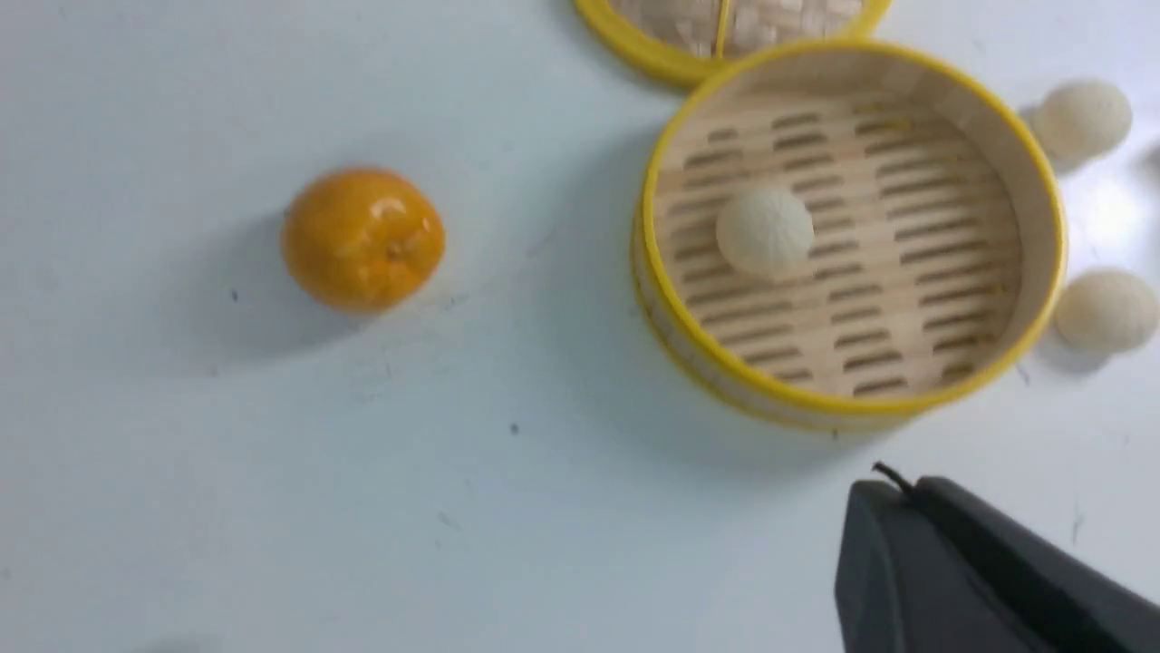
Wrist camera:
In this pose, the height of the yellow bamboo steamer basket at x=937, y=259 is 71 mm.
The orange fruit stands 73 mm high.
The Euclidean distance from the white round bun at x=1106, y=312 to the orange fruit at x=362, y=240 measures 387 mm.
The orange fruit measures 74 mm across.
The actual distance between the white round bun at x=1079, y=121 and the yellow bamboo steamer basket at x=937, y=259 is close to 134 mm.
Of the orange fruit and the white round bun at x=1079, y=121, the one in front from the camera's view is the orange fruit.
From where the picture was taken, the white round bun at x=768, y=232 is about 409 mm away.
